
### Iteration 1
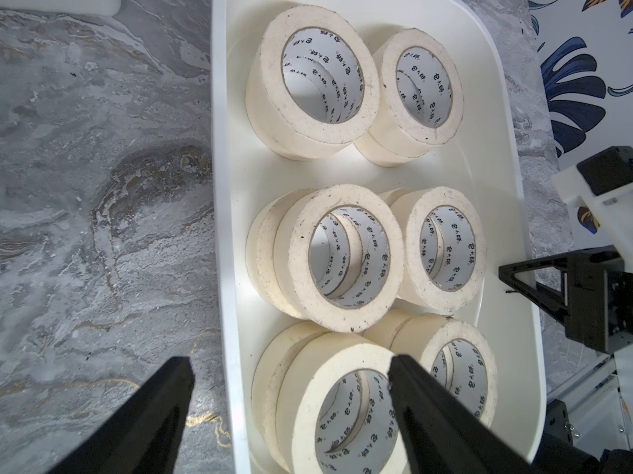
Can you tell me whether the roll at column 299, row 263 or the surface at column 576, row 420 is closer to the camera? the roll at column 299, row 263
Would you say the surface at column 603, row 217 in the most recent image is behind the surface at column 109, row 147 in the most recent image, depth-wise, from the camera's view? yes
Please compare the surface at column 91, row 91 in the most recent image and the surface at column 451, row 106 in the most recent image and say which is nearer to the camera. the surface at column 91, row 91 in the most recent image

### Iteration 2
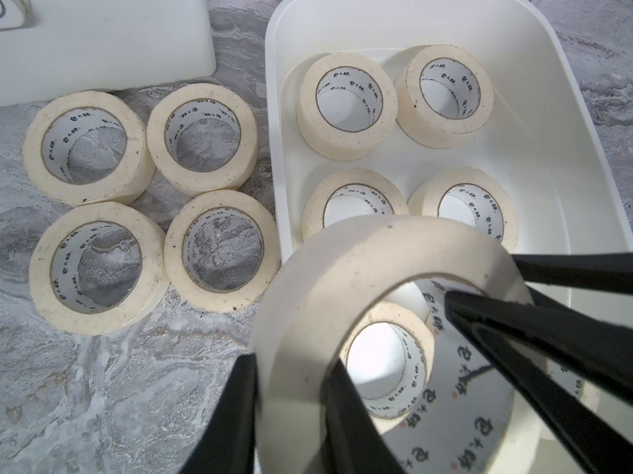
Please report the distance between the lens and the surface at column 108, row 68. approx. 25.1 centimetres
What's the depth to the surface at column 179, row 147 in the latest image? approx. 29.4 centimetres
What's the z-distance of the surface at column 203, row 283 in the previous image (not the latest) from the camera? approx. 23.6 centimetres
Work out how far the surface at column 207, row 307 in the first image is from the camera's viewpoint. approx. 23.7 centimetres
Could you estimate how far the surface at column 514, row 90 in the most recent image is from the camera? approx. 34.9 centimetres
